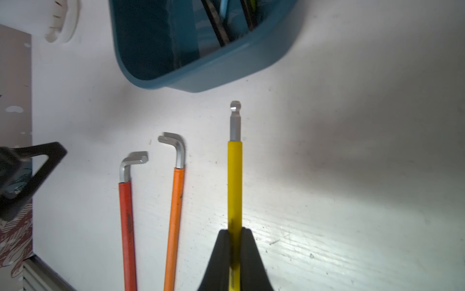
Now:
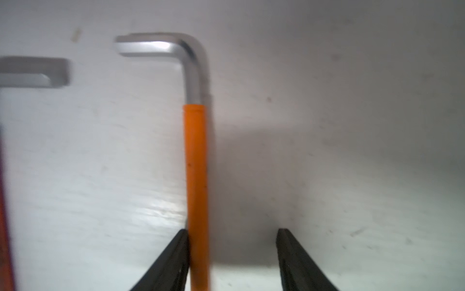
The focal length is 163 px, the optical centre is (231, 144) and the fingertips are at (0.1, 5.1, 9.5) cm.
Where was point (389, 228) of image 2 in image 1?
[294, 243]
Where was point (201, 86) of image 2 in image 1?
[183, 159]
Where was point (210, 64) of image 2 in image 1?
[190, 148]
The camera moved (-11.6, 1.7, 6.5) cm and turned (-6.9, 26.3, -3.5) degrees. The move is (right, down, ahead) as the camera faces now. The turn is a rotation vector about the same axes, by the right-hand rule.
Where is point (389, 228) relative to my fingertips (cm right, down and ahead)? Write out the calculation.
Match in image 1: (294, 243)
Lens distortion: small
Corrected for the turn = (294, 243) rotated by (6.9, -26.3, 3.5) degrees = (210, 214)
Disparity in x = 210 - 389 = -179 px
Pixels from centre = 210 - 231 = -21 px
Depth = (focal length * move right - pixels from centre * move ahead) / disparity = (163 * (-11.6) - (-21) * 6.5) / (-179) = (-1890.8 - (-136.5)) / (-179) = -1754.3 / (-179) = 9.8 cm
Right of the camera ~ 9.5 cm
Down from the camera ~ 4.7 cm
Offset = (right, down, depth) - fingertips = (9.5, 4.7, 9.8) - (0.1, 5.1, 9.5) = (9.4, -0.4, 0.3) cm
Between the fingers? no
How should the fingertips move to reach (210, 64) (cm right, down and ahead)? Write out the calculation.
Match in image 1: (190, 148)
Lens distortion: small
Corrected for the turn = (190, 148) rotated by (6.9, -26.3, 3.5) degrees = (92, 120)
Disparity in x = 92 - 210 = -118 px
Pixels from centre = 92 - 231 = -139 px
Depth = (focal length * move right - pixels from centre * move ahead) / disparity = (163 * (-11.6) - (-139) * 6.5) / (-118) = (-1890.8 - (-903.5)) / (-118) = -987.3 / (-118) = 8.4 cm
Right of the camera ~ -1.1 cm
Down from the camera ~ -3.8 cm
Offset = (right, down, depth) - fingertips = (-1.1, -3.8, 8.4) - (0.1, 5.1, 9.5) = (-1.2, -8.9, -1.1) cm
Between the fingers? no
